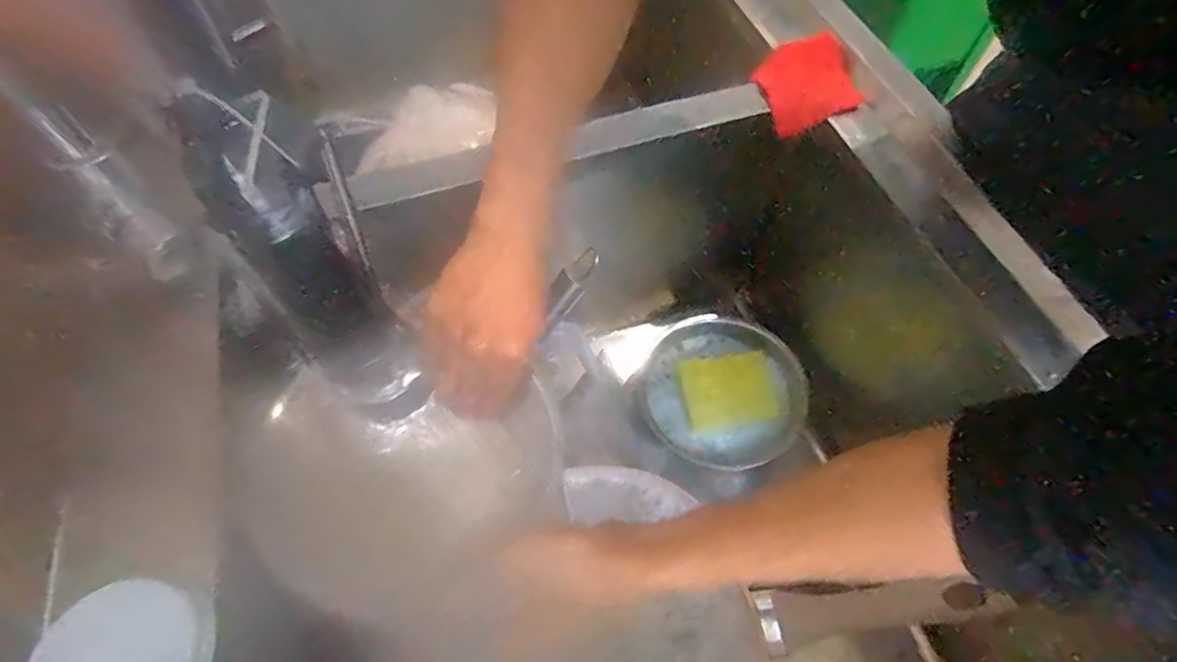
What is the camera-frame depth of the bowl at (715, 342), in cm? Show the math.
Edges: (634, 392), (808, 392)
True span parallel to the image plane ≈ 19.0 cm
Apparent span = 808 - 634 = 174 px
Focal length ≈ 580 px
Depth = focal length × true span / apparent span = 580 × 19.0 / 174 = 63.3 cm
